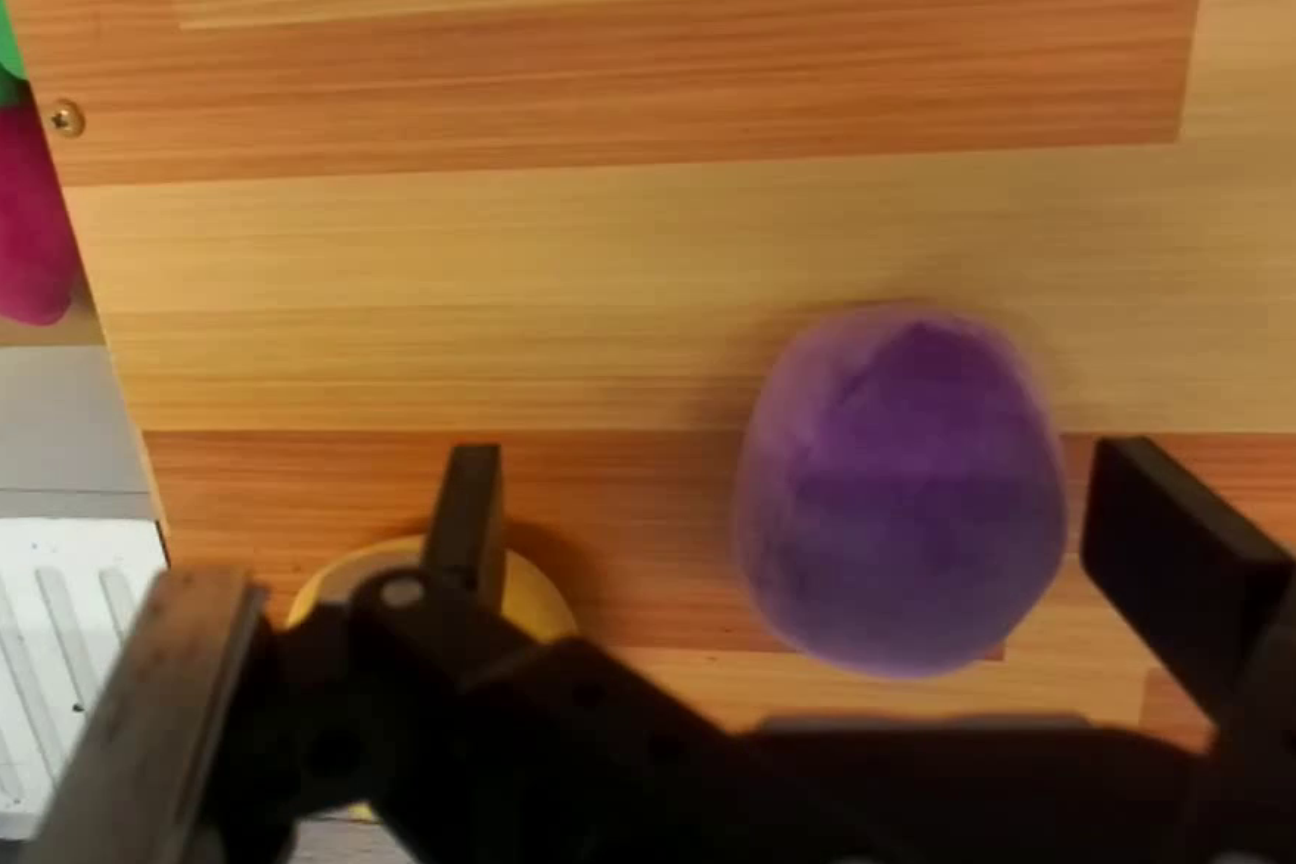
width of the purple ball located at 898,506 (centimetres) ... 5.9
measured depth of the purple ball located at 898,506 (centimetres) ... 18.8
